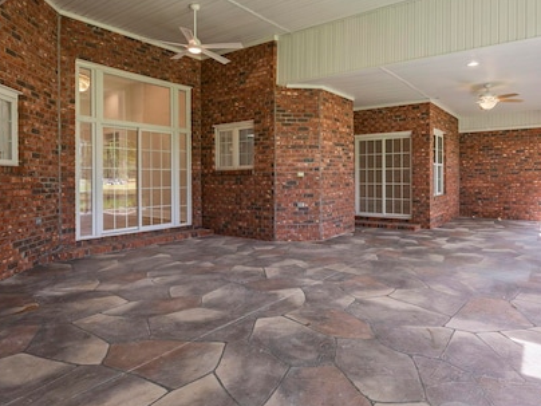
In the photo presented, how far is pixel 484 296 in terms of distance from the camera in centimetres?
366

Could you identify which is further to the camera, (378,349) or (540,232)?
(540,232)

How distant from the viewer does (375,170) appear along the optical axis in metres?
9.50

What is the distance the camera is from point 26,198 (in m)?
5.05

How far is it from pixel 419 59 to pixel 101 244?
586 cm

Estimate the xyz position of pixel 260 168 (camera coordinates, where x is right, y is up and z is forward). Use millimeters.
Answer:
(-171, 713, 7146)

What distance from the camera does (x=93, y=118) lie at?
6.36 m

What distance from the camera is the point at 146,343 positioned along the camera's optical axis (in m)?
2.83

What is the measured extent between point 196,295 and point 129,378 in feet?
5.12

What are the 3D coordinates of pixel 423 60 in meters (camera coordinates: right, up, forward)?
(2.35, 2.18, 5.17)

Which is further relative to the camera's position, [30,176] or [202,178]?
[202,178]

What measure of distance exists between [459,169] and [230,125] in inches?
300

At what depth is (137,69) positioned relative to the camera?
6810 mm

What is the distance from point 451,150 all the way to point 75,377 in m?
10.4

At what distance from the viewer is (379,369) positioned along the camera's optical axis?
7.67 ft

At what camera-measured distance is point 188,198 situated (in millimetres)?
7902

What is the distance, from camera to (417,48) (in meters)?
5.05

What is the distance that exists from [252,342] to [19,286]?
314 cm

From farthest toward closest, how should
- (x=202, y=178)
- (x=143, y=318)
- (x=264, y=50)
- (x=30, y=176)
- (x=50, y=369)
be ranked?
(x=202, y=178) → (x=264, y=50) → (x=30, y=176) → (x=143, y=318) → (x=50, y=369)

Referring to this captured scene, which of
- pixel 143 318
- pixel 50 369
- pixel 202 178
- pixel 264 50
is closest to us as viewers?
pixel 50 369

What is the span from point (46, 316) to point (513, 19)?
617cm

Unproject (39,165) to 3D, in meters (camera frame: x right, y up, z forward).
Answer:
(-3.21, 0.55, 5.33)

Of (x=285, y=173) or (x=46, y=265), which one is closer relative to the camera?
(x=46, y=265)
